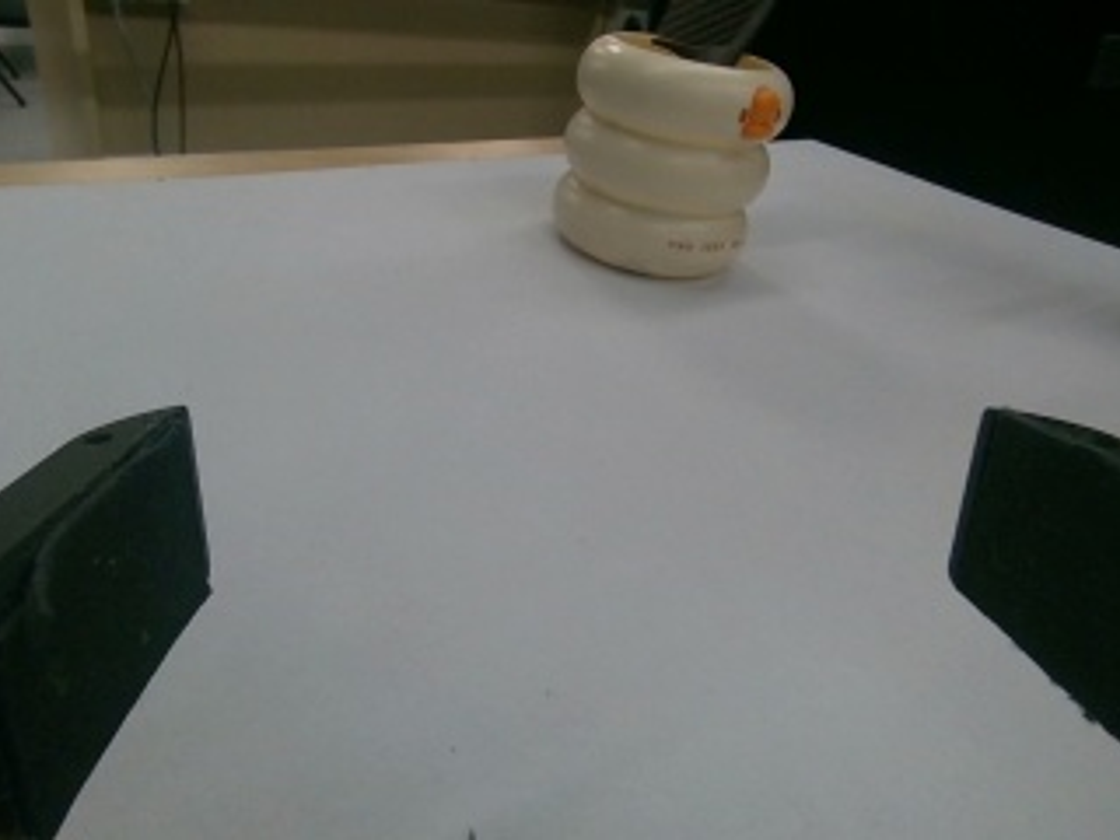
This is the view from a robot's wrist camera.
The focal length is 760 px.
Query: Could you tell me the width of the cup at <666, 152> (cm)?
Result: 9.7 cm
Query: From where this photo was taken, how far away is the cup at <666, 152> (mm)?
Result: 342 mm
